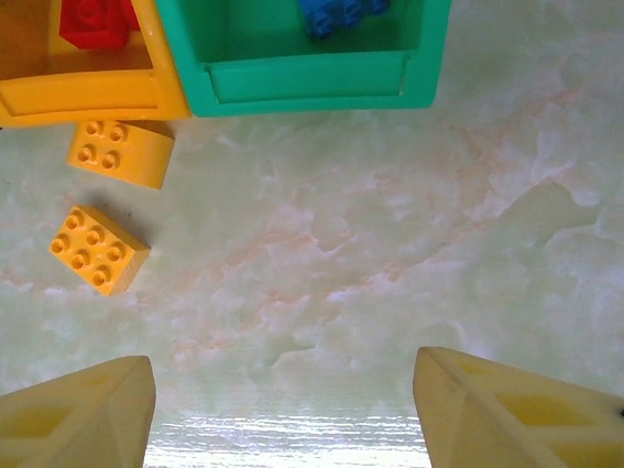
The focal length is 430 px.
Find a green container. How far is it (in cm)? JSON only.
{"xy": [243, 77], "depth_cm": 20.6}
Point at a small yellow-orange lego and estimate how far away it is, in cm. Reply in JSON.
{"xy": [91, 245], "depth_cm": 23.9}
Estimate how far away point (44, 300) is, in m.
0.269
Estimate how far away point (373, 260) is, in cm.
23.1
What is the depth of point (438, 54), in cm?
18.3
